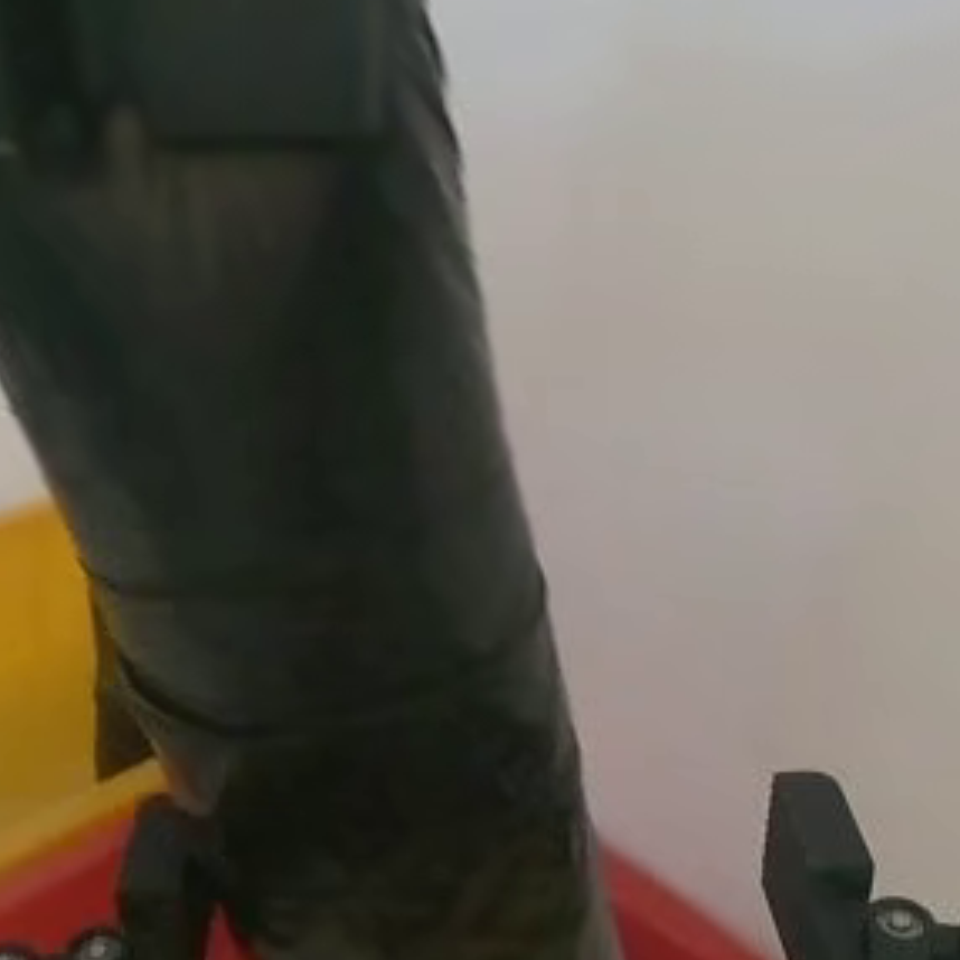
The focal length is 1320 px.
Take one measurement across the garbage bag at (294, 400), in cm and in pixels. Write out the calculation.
Real span ≈ 4.5 cm
Endpoints: (51, 481), (485, 338)
Apparent span = sqrt((485 - 51)^2 + (481 - 338)^2) = 457 px
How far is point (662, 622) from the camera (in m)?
0.361
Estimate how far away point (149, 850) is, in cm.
16.5
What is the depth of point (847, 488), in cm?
31.1
